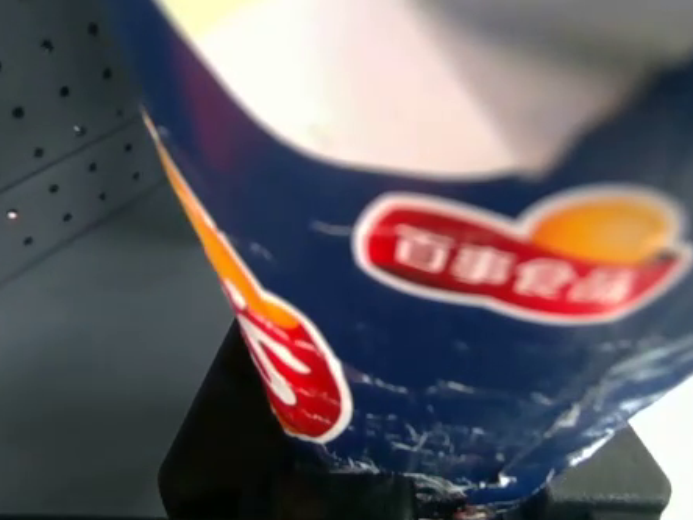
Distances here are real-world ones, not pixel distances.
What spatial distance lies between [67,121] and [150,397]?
0.15 m

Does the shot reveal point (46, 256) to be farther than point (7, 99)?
Yes

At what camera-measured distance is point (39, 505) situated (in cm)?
22.3

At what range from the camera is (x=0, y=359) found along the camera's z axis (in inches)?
10.28

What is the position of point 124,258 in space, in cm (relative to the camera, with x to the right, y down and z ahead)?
(-13.5, -0.1, 31.0)

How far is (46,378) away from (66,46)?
16.5cm

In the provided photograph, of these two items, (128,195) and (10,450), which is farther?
(128,195)

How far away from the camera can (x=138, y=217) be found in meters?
0.33

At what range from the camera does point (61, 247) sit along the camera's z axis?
12.08 inches

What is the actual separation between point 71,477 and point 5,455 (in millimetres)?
33

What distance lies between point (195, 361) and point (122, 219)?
4.54 inches

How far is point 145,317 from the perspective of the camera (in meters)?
0.29

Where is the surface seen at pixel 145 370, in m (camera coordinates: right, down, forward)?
(-0.105, 0.058, 0.269)

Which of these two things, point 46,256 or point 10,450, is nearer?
point 10,450

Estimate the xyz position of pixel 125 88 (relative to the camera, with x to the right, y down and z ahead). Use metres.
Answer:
(-0.124, -0.097, 0.286)

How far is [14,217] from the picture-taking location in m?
0.27

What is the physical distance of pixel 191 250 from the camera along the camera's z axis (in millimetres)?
321

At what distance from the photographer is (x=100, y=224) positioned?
0.32 m

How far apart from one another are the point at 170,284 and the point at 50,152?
0.10 metres

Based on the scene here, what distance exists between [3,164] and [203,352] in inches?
5.38

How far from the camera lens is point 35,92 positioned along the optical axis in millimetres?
244
